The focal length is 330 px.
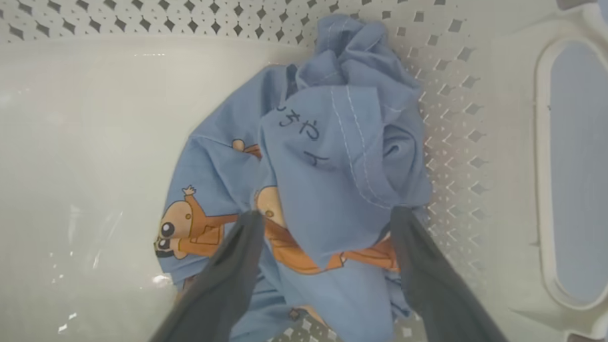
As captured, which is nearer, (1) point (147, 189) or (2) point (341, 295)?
(2) point (341, 295)

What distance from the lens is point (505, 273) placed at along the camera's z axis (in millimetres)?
133

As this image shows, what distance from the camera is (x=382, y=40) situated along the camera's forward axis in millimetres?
146

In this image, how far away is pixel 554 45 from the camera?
10.0 centimetres

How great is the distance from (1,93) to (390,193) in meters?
0.218

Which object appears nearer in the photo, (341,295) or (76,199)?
(341,295)

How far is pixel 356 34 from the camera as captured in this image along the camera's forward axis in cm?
14.4

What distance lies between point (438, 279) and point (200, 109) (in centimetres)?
17.7

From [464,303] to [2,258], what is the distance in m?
0.248

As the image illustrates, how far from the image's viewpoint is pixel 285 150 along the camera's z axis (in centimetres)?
12.2

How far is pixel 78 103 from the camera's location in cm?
20.1

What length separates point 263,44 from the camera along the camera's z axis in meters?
0.189

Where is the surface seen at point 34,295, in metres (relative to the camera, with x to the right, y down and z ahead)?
(-0.160, 0.074, 0.208)

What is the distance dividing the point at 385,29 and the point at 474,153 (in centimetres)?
6.9

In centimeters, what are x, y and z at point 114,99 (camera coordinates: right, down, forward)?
(-11.3, -4.3, 20.4)

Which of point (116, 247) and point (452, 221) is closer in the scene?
point (452, 221)

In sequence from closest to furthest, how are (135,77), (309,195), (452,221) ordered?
(309,195) → (452,221) → (135,77)

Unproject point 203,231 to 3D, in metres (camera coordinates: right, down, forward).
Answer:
(-0.053, 0.031, 0.180)

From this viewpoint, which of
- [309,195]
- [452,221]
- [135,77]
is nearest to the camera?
[309,195]

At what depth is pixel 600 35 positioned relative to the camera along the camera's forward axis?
0.088m

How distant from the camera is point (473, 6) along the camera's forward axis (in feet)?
0.378

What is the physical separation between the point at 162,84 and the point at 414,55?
0.149m

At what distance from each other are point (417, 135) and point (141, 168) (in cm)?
16.7
